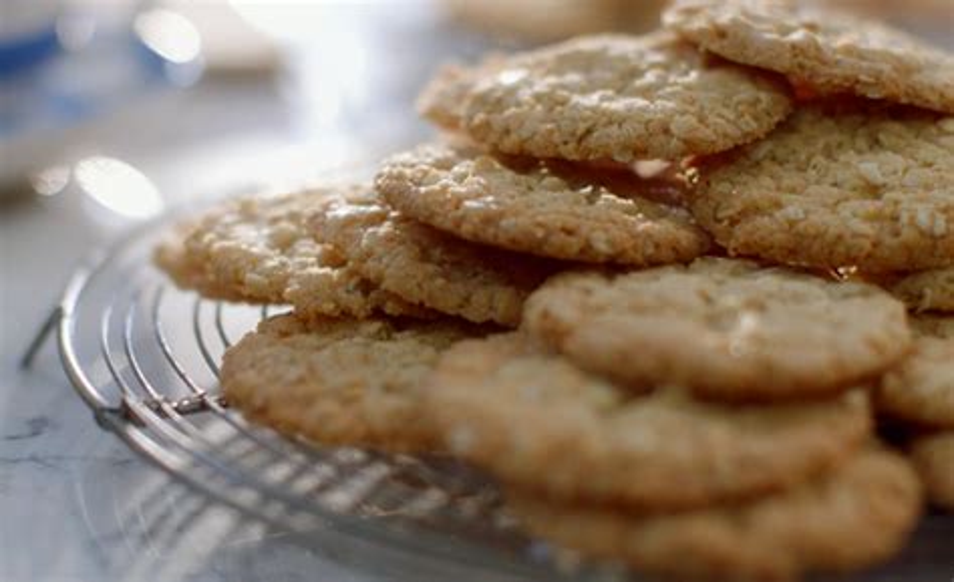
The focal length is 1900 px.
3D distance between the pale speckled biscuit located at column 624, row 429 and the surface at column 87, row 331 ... 0.183 m
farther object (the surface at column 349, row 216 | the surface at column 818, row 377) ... the surface at column 349, row 216
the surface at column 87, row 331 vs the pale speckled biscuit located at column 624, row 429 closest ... the pale speckled biscuit located at column 624, row 429
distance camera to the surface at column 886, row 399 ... 0.370 m
